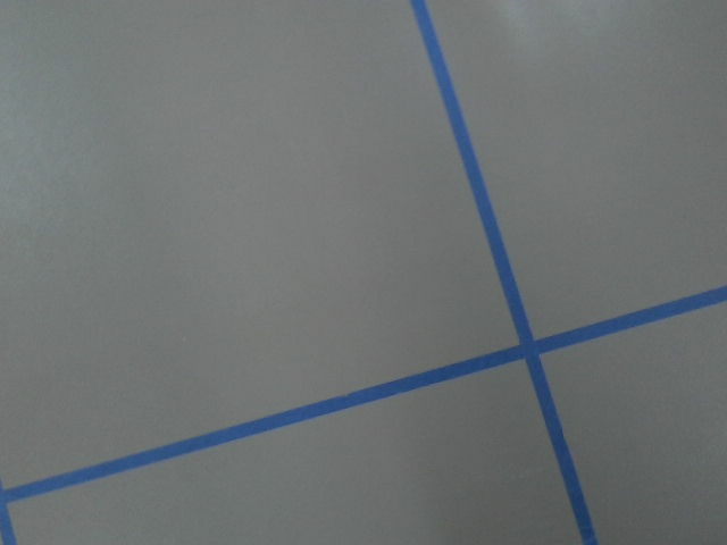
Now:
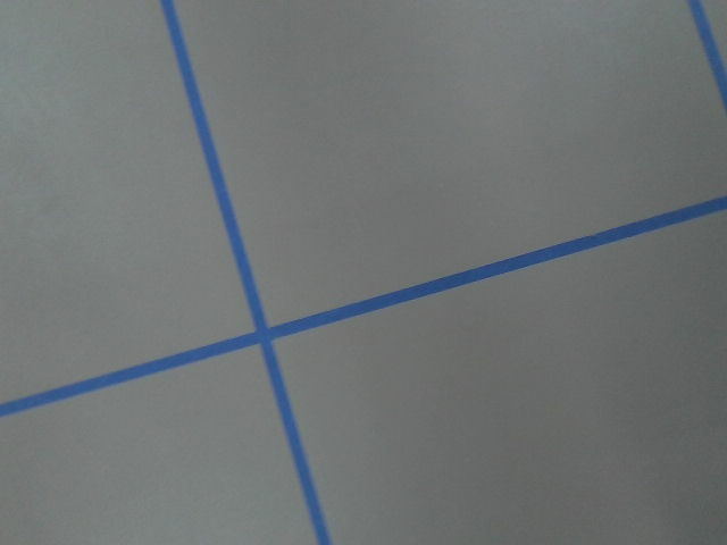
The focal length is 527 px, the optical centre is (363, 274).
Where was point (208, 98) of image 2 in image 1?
out of view
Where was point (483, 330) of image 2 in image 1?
[215, 502]
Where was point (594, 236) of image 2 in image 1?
[335, 399]
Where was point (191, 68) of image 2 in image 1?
out of view
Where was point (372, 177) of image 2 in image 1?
[100, 333]
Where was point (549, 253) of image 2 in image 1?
[286, 418]
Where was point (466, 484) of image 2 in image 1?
out of view
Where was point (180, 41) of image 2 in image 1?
out of view
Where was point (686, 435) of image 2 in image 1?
out of view
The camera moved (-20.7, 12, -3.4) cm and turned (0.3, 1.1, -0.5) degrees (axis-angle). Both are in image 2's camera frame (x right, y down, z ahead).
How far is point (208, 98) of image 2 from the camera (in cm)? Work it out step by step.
In image 1: out of view, so can't triangulate
Estimated depth ≈ 42.4 cm
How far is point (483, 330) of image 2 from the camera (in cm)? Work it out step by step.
In image 1: (215, 502)
Lens distortion: small
Without the rotation = (215, 502) rotated by (-0.3, -1.1, 0.5) degrees = (202, 505)
Disparity in x = 202 - 483 = -281 px
Pixels from centre = 202 - 363 = -161 px
Depth = (focal length × move right - pixels from centre × move ahead) / disparity = (527 × (-20.7) - (-161) × (-3.4)) / (-281) = (-10908.9 - 547.4) / (-281) = -11456.3 / (-281) = 40.8 cm
